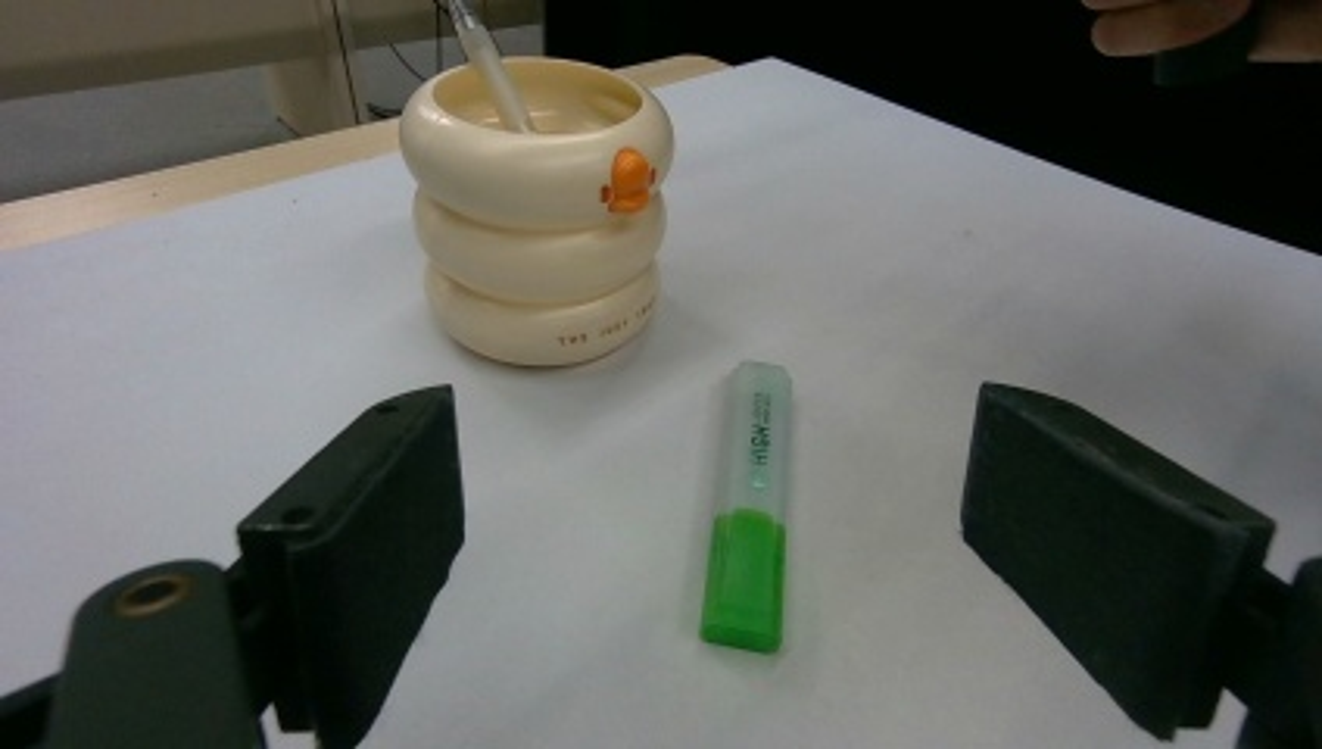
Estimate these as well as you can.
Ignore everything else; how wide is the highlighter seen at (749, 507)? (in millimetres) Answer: Around 23 millimetres across.
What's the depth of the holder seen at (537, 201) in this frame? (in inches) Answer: Roughly 9.1 inches from the viewpoint.
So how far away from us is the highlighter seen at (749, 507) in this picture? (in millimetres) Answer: It's about 227 millimetres away.
